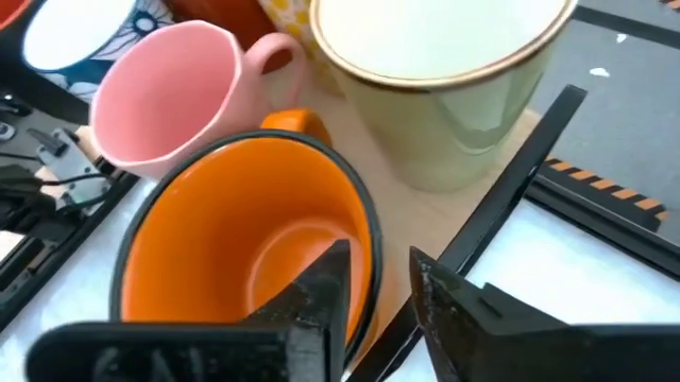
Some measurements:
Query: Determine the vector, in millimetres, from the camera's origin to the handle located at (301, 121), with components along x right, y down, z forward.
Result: (-19, -34, 161)
